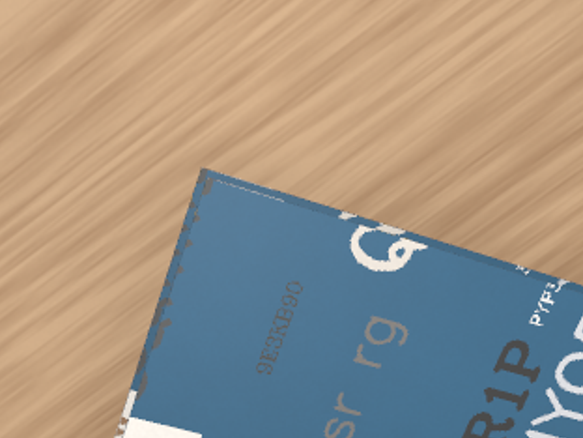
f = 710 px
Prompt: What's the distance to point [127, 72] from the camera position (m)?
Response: 0.128 meters

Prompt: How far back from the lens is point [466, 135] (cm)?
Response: 14.5 centimeters

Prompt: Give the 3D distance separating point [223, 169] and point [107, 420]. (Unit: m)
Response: 0.058 meters

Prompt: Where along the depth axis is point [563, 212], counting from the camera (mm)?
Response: 153 millimeters

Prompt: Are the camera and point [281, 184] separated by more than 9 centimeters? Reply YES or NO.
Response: YES

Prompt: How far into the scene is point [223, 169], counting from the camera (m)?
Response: 0.136 meters

